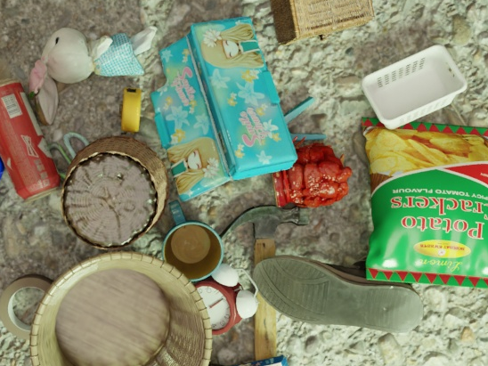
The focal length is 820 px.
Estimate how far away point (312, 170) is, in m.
1.112
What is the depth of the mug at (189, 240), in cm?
115.8
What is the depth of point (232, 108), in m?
1.092
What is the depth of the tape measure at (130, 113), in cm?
115.6
